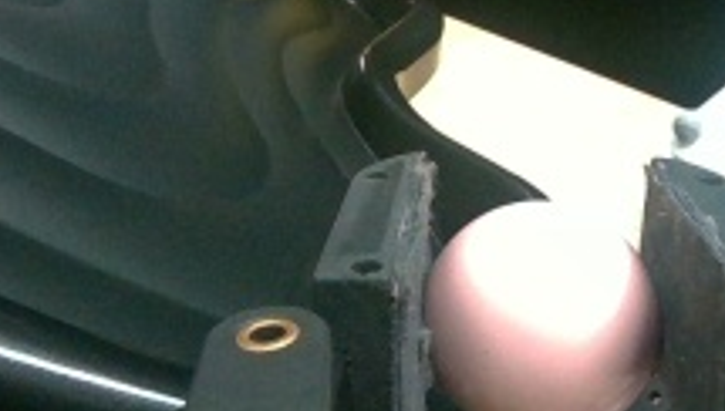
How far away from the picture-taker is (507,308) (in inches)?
3.60

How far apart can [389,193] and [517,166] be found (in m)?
0.327

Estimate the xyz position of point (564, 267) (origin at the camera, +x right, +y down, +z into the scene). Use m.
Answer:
(0.027, 0.008, 0.093)

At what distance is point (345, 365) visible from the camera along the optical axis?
0.244ft

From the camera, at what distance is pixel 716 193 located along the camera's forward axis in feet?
0.278

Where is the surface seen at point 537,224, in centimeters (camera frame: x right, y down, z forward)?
(2.5, 0.3, 10.0)

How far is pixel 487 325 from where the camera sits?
92 millimetres

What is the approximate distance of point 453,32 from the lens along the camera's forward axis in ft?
2.020

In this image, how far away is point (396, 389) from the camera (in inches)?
2.98

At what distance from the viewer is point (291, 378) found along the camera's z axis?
2.56 inches

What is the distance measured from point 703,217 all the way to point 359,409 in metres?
0.044

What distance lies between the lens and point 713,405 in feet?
0.236

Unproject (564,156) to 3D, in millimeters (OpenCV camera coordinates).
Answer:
(122, -29, 428)

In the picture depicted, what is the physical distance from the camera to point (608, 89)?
1.754 ft

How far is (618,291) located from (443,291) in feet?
0.076

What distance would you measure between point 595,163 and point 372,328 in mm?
380
